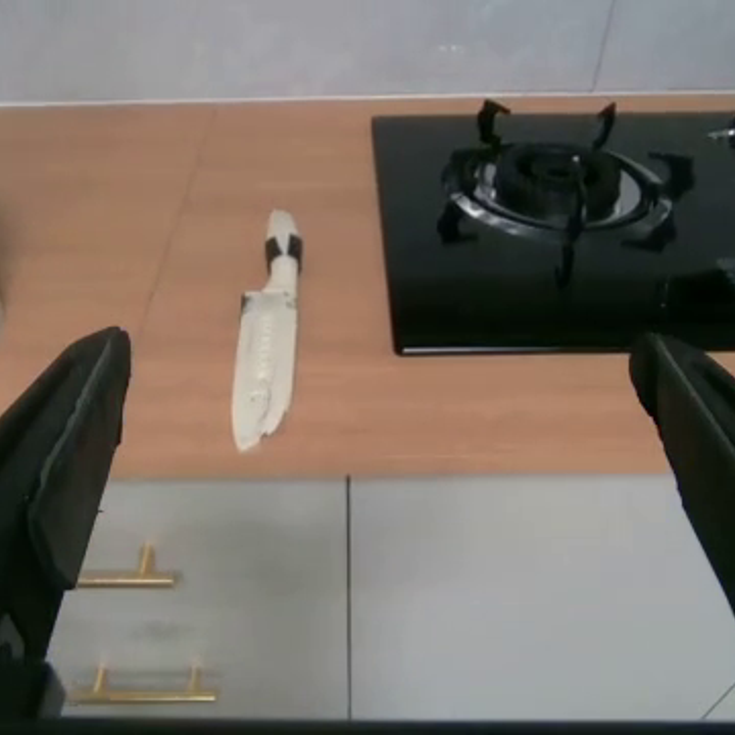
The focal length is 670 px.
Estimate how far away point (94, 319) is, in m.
0.486
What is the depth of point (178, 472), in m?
0.415
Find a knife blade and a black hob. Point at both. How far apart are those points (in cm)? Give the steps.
Knife blade: pixel (268, 307), depth ≈ 48.7 cm
Black hob: pixel (591, 231), depth ≈ 56.0 cm
Difference across the image ≈ 27.4 cm
Depth difference = 56.0 − 48.7 = 7.3 cm
Distance = √(difference across the image² + depth difference²) = √(27.4² + 7.3²) = 28.4 cm
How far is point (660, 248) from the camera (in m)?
0.547
